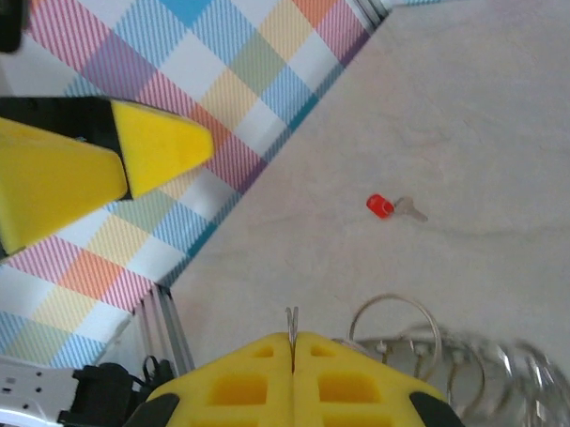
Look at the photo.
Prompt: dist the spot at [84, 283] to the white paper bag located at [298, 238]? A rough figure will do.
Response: Not found.

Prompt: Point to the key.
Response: [380, 206]

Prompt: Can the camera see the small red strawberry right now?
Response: No.

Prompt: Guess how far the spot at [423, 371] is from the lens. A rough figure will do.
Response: 33 centimetres.

